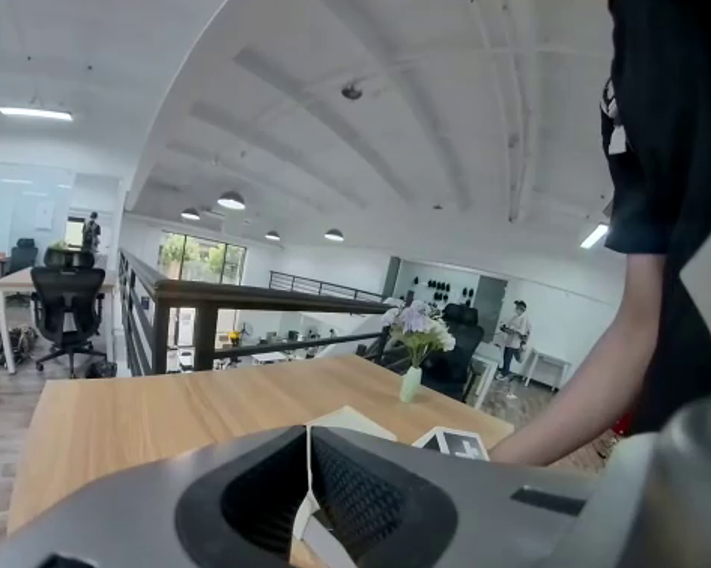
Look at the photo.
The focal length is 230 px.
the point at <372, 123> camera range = 3.33 m
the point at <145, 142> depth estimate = 1.58 m
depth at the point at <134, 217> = 3.82 m
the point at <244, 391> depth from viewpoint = 0.52 m
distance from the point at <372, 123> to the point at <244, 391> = 4.03 m
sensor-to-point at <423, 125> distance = 3.01 m
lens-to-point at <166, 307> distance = 0.49 m
